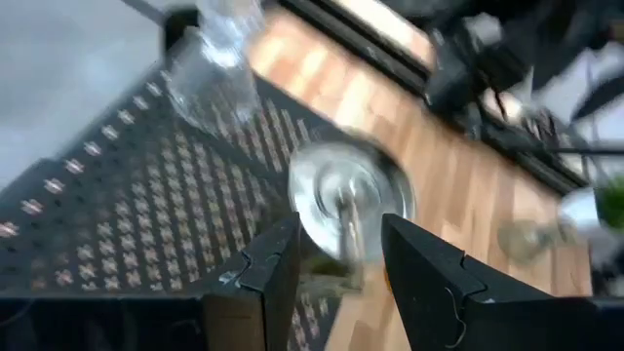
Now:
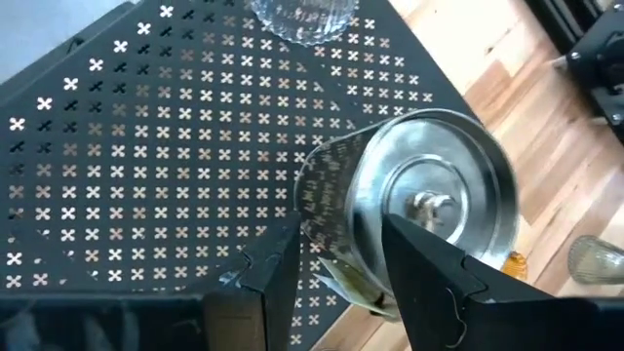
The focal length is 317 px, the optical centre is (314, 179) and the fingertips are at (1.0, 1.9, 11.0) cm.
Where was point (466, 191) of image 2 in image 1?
[372, 180]
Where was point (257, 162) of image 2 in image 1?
[214, 230]
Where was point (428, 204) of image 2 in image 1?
[349, 195]
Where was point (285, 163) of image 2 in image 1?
[237, 223]
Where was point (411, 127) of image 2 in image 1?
[319, 150]
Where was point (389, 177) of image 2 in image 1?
[315, 184]
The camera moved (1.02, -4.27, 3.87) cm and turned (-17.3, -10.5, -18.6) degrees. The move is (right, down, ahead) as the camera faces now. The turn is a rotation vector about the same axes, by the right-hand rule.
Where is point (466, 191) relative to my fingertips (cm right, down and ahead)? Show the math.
Match in image 1: (372, 180)
Lens distortion: small
Corrected for the turn = (372, 180) rotated by (17.3, 10.5, 18.6) degrees = (450, 111)
Disparity in y = 111 - 191 = -80 px
Pixels from centre = 111 - 179 = -68 px
Depth = (focal length * move down - pixels from centre * move ahead) / disparity = (317 * (-4.27) - (-68) * 3.87) / (-80) = (-1353.59 - (-263.16)) / (-80) = -1090.43 / (-80) = 13.6 cm
Right of the camera = (x - centre x) * depth / focal length = (466 - 314) * 13.6 / 317 = 6.5 cm
Down from the camera = (y - centre y) * depth / focal length = (191 - 179) * 13.6 / 317 = 0.5 cm
Offset = (right, down, depth) - fingertips = (6.5, 0.5, 13.6) - (1.0, 1.9, 11.0) = (5.5, -1.4, 2.6) cm
If I closed now, would that point be between the fingertips? no
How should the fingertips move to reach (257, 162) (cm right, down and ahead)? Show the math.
Match in image 1: (214, 230)
Lens distortion: small
Corrected for the turn = (214, 230) rotated by (17.3, 10.5, 18.6) degrees = (278, 110)
Disparity in y = 110 - 162 = -52 px
Pixels from centre = 110 - 179 = -69 px
Depth = (focal length * move down - pixels from centre * move ahead) / disparity = (317 * (-4.27) - (-69) * 3.87) / (-52) = (-1353.59 - (-267.03)) / (-52) = -1086.56 / (-52) = 20.9 cm
Right of the camera = (x - centre x) * depth / focal length = (257 - 314) * 20.9 / 317 = -3.8 cm
Down from the camera = (y - centre y) * depth / focal length = (162 - 179) * 20.9 / 317 = -1.1 cm
Offset = (right, down, depth) - fingertips = (-3.8, -1.1, 20.9) - (1.0, 1.9, 11.0) = (-4.8, -3.0, 9.9) cm
If I closed now, would that point be between the fingertips? no
